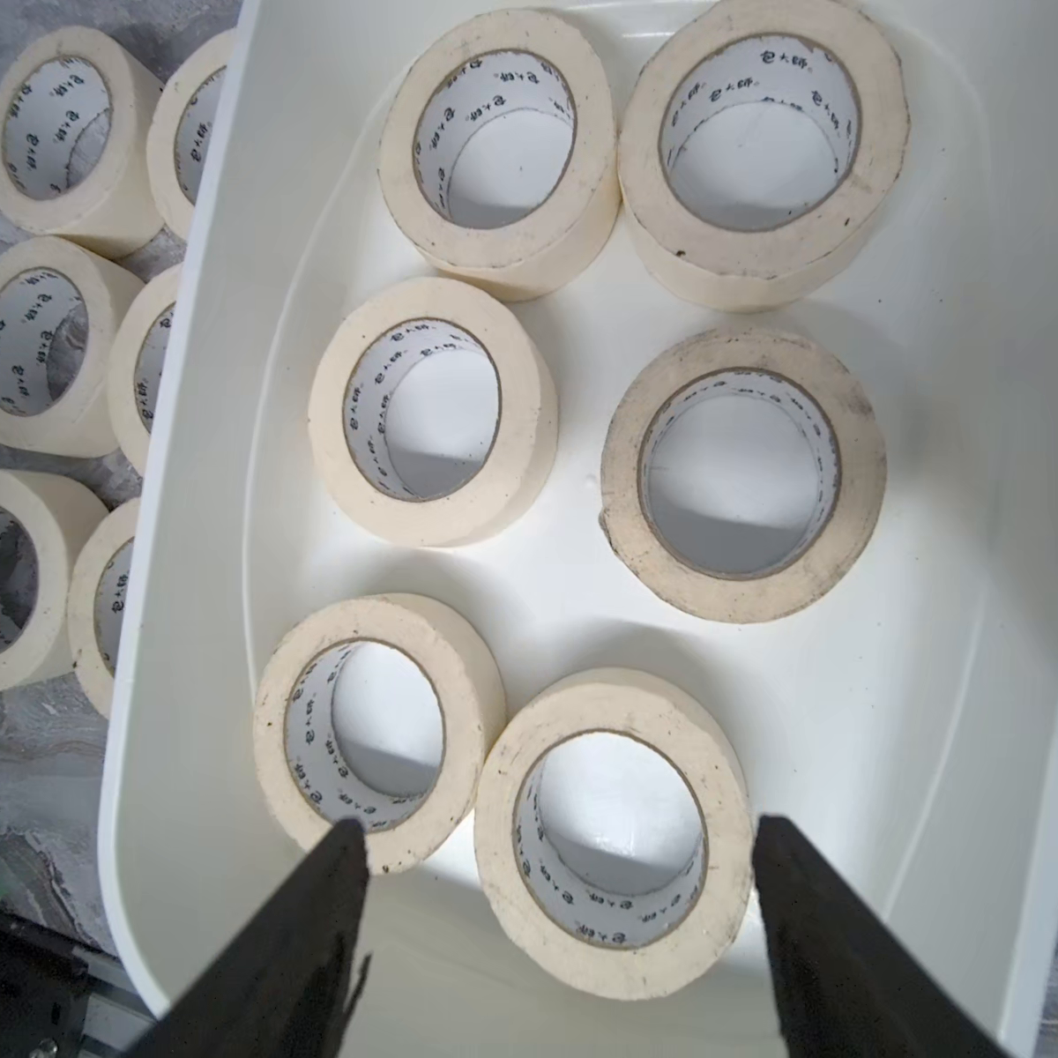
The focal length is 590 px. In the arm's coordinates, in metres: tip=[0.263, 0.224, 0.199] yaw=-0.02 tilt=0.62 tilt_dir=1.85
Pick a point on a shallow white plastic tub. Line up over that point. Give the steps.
Shallow white plastic tub: at (902, 707)
Where the gripper would land: (646, 698)
Offset right in the picture ≈ 0.105 m
Offset up in the picture ≈ -0.004 m
Picture right, in the arm's axes = (cos(yaw), sin(yaw)) = (cos(-0.02), sin(-0.02)) = (1.000, -0.020)
Picture up, in the arm's axes = (-sin(yaw), cos(yaw)) = (0.020, 1.000)
Move = offset right * picture right + offset up * picture up = 0.105 * (1.000, -0.020) + (-0.004) * (0.020, 1.000) = (0.105, -0.006) m
New position = tip + move = (0.263, 0.224) + (0.105, -0.006) = (0.368, 0.218) m
Distance to move = sqrt(0.105^2 + (-0.006)^2) = 0.105 m
Lined up to begin with (within 0.02 m)? 0.105 >= 0.02, so no
